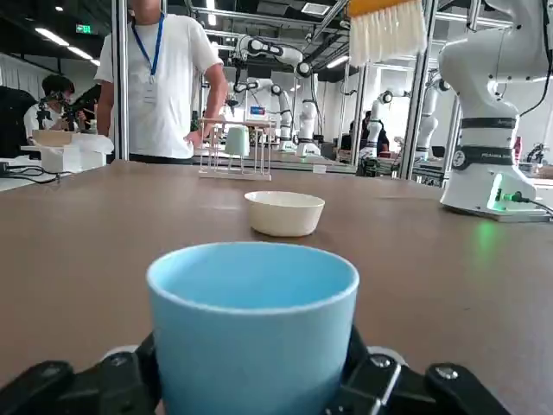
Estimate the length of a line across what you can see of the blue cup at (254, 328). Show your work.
True size ~ 6.0 cm
Endpoints: (154, 328), (350, 328)
Size in pixels = 350 - 154 = 196 px
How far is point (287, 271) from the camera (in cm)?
15.1
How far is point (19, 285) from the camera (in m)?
0.273
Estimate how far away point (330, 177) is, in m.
1.269
